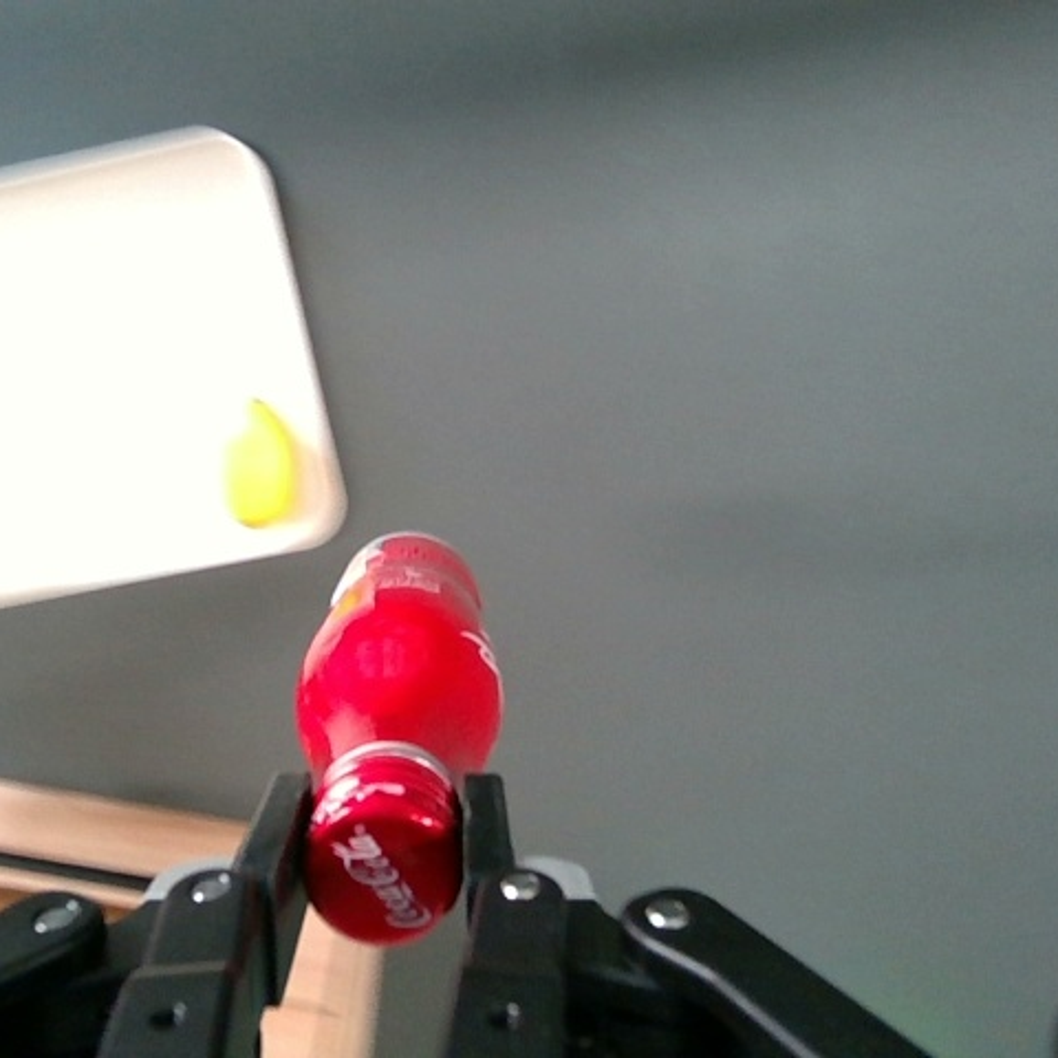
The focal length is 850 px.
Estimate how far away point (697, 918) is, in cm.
10.0
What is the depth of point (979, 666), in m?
0.608
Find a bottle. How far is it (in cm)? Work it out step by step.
Location: (402, 682)
Edges: (300, 738), (494, 738)
Span in the image = 494 - 300 = 194 px
True span ≈ 4.3 cm
Distance = focal length * true span / span in the image = 850 * 4.3 / 194 = 18.8 cm
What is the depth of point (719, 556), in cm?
58.6
